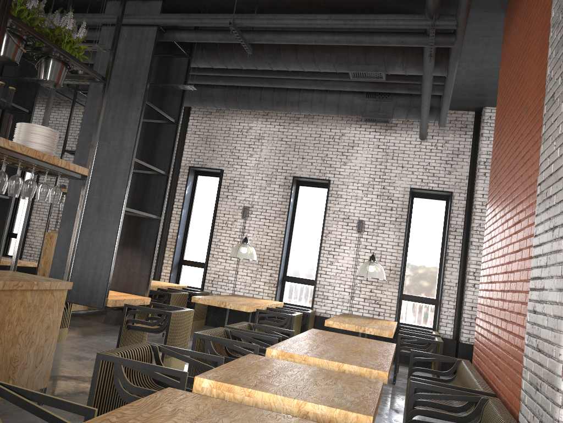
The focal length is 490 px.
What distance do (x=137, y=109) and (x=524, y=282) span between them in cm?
474

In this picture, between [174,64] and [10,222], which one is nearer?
[174,64]

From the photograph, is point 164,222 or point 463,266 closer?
point 463,266

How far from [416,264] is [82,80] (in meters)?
7.27

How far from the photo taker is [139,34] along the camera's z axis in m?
6.29

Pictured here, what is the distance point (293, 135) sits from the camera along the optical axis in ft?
34.4

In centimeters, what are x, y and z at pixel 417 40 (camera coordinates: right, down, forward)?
(157, -185, 562)

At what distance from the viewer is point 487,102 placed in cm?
906

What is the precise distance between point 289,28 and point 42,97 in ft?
21.3

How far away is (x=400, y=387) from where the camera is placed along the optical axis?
275 inches

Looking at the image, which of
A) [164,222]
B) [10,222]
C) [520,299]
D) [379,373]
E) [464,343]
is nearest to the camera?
[520,299]

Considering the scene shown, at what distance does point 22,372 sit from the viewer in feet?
12.5

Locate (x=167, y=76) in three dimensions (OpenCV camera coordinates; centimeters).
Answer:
(-169, -185, 724)

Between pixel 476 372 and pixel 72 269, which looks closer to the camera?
pixel 476 372

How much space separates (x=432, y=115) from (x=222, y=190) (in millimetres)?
4704

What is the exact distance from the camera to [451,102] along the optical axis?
30.6 ft

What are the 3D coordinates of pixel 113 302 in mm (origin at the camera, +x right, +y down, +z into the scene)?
(-2008, 1201, 5829)

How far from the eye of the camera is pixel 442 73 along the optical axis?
6.52 metres

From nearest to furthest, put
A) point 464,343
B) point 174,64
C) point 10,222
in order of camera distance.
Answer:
point 174,64 → point 464,343 → point 10,222

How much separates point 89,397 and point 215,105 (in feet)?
23.1

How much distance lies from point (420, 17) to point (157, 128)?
390 centimetres

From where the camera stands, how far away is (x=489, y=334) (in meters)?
4.66

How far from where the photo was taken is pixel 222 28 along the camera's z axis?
722 centimetres
